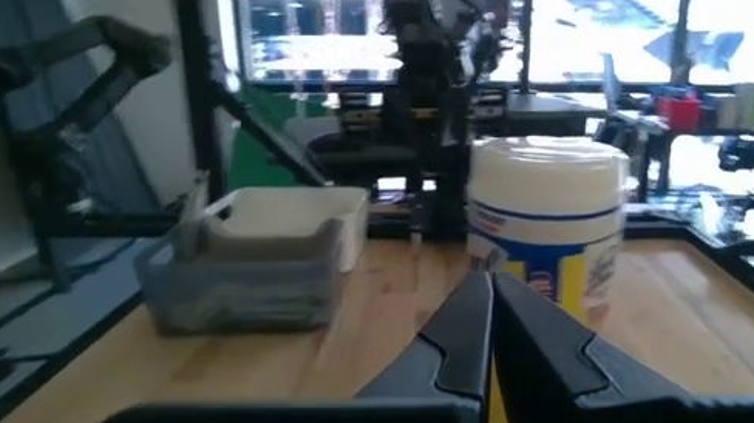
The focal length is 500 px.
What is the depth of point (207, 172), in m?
0.735
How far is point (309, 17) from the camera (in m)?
3.331
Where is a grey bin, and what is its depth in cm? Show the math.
Position in the image: (255, 286)
Opposite edges: (142, 287), (340, 273)
Apparent size = √((340 - 142)² + (287 - 273)²) = 198 px
True size ≈ 18.8 cm
Depth = focal length · true size / apparent size = 500 · 18.8 / 198 = 47.5 cm
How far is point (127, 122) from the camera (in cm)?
341.4
